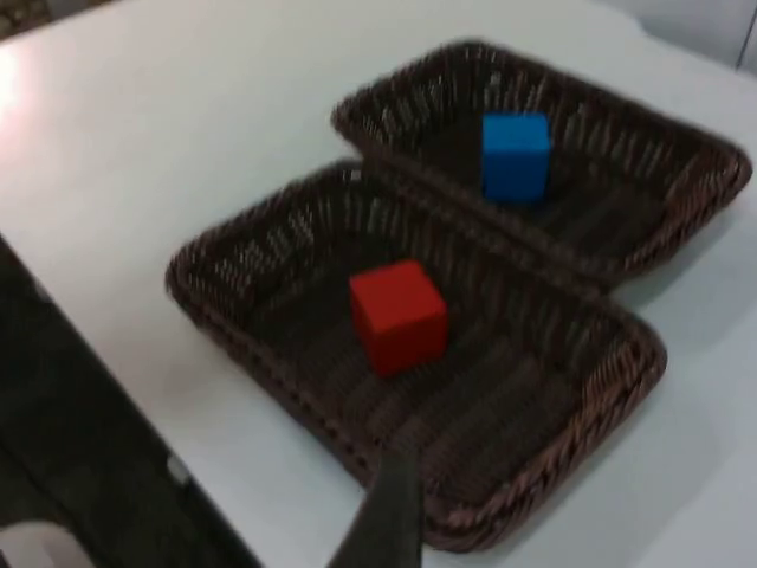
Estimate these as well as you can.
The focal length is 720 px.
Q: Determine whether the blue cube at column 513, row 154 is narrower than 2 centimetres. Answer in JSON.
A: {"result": false}
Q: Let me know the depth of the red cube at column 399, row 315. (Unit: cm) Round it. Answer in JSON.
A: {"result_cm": 44}
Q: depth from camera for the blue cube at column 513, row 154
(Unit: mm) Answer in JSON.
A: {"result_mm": 549}
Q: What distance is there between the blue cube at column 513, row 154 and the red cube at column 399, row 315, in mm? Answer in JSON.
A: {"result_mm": 184}
